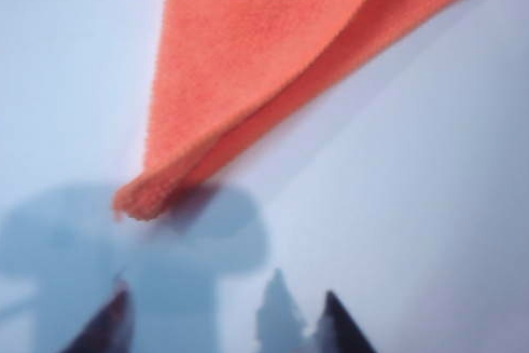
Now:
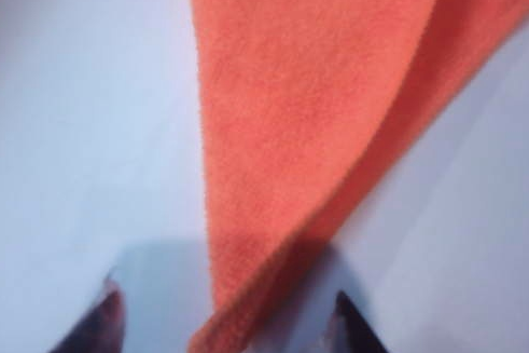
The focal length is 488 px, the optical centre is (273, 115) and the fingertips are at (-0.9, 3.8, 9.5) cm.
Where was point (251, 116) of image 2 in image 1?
[211, 16]
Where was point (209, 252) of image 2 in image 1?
[148, 126]
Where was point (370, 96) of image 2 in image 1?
[322, 24]
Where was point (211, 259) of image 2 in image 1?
[149, 132]
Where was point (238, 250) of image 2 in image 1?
[175, 130]
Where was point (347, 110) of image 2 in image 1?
[299, 32]
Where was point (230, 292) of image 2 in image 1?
[160, 160]
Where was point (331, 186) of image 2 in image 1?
[269, 92]
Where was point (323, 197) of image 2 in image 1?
[260, 100]
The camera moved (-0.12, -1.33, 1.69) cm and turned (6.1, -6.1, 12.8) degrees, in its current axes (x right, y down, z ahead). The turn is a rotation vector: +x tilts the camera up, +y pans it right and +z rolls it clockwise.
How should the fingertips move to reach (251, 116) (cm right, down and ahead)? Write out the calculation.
In image 1: (211, 16)
Lens distortion: small
Corrected for the turn = (211, 16) rotated by (-6.1, 6.1, -12.8) degrees = (249, 79)
Parallax in y = 79 - 116 = -37 px
Pixels from centre = 79 - 115 = -36 px
Depth = (focal length × move down - pixels from centre × move ahead) / parallax = (488 × (-1.33) - (-36) × 1.69) / (-37) = (-649.04 - (-60.84)) / (-37) = -588.2 / (-37) = 15.9 cm
Right of the camera = (x - centre x) × depth / focal length = (251 - 273) × 15.9 / 488 = -0.7 cm
Down from the camera = (y - centre y) × depth / focal length = (116 - 115) × 15.9 / 488 = 0.0 cm
From the fingertips = (right, down, depth) - fingertips = (-0.7, 0.0, 15.9) - (-0.9, 3.8, 9.5) = (0.2, -3.8, 6.4) cm
Between the fingers? no
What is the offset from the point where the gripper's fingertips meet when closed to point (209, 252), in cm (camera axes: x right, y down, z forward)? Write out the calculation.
In image 1: (148, 126)
Lens distortion: small
Corrected for the turn = (148, 126) rotated by (-6.1, 6.1, -12.8) degrees = (212, 199)
Parallax in y = 199 - 252 = -53 px
Pixels from centre = 199 - 115 = 84 px
Depth = (focal length × move down - pixels from centre × move ahead) / parallax = (488 × (-1.33) - 84 × 1.69) / (-53) = (-649.04 - 141.96) / (-53) = -791 / (-53) = 14.9 cm
Right of the camera = (x - centre x) × depth / focal length = (209 - 273) × 14.9 / 488 = -2.0 cm
Down from the camera = (y - centre y) × depth / focal length = (252 - 115) × 14.9 / 488 = 4.2 cm
From the fingertips = (right, down, depth) - fingertips = (-2.0, 4.2, 14.9) - (-0.9, 3.8, 9.5) = (-1.1, 0.4, 5.4) cm
Between the fingers? no
